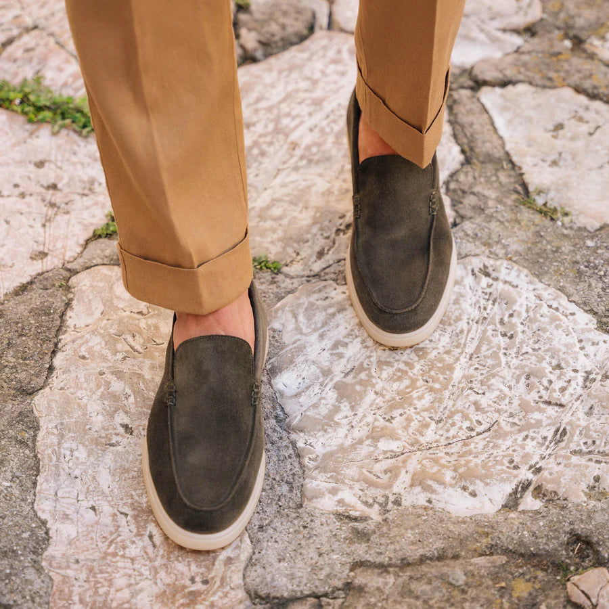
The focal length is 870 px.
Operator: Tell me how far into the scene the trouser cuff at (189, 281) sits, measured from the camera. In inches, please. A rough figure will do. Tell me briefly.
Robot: Approximately 29 inches.
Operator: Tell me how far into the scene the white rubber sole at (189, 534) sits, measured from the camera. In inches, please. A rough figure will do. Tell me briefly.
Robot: Approximately 29 inches.
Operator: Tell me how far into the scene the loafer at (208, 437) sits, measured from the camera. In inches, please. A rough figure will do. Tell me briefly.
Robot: Approximately 30 inches.
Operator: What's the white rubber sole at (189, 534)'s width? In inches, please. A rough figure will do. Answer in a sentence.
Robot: That'd be about 4 inches.
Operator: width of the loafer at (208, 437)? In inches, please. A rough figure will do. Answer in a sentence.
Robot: I'd estimate 4 inches.
